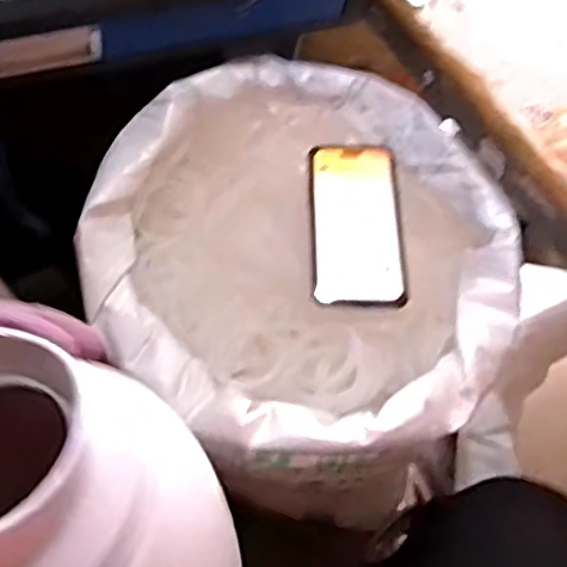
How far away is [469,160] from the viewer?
653mm

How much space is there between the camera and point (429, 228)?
0.669 metres

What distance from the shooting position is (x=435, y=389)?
23.15 inches

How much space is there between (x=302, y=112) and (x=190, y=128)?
0.126m

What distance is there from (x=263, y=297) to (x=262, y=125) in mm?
180

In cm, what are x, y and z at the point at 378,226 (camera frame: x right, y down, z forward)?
(8.6, -5.7, 65.9)

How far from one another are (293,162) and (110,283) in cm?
23.1

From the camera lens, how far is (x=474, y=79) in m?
0.627

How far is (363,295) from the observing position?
0.635 metres

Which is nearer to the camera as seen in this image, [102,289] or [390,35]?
[102,289]

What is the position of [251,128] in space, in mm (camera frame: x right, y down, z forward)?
(-35, -161, 699)

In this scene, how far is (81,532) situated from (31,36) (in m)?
0.458

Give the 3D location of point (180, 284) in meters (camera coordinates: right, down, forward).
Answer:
(-0.097, -0.001, 0.642)

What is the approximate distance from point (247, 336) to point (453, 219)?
0.717ft

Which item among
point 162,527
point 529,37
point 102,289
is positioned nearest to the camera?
point 162,527

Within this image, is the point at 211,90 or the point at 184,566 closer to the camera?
the point at 184,566

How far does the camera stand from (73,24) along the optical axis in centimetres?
55.2

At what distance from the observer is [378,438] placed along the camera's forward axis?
0.568m

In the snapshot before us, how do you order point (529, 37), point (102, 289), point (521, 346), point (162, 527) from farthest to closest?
1. point (521, 346)
2. point (529, 37)
3. point (102, 289)
4. point (162, 527)

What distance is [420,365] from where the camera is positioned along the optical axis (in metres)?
0.624

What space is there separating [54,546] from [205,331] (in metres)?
0.421

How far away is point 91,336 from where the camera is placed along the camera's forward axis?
273 mm

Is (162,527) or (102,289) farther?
(102,289)
